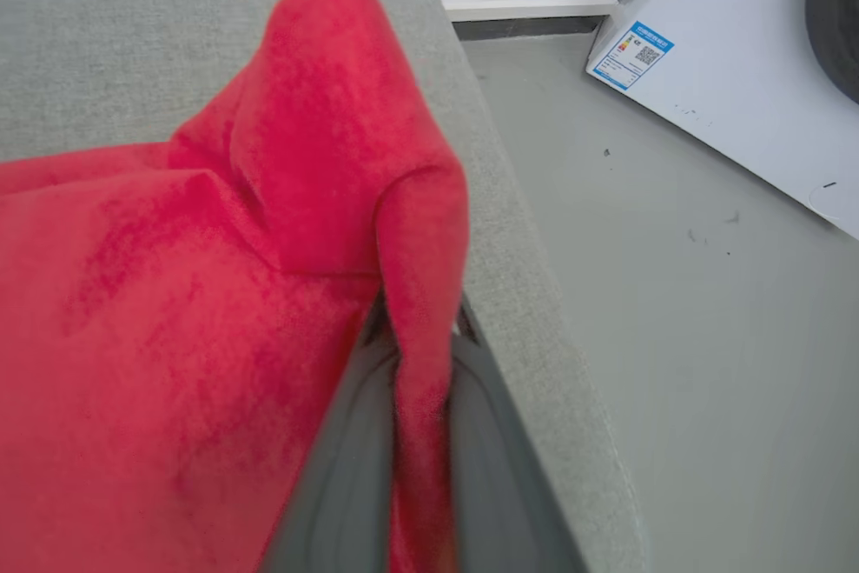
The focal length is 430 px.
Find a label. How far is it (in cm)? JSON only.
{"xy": [641, 48], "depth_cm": 70.6}
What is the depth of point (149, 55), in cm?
17.6
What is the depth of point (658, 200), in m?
0.767
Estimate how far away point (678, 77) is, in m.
0.725
